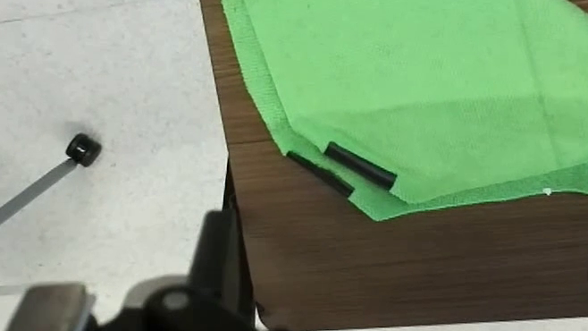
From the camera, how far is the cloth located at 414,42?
38.7 centimeters.
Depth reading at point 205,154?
117.5 centimeters.
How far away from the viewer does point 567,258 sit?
41.4 centimeters.
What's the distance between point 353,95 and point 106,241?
95.9 centimeters.
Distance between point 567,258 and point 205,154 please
83.4 centimeters.
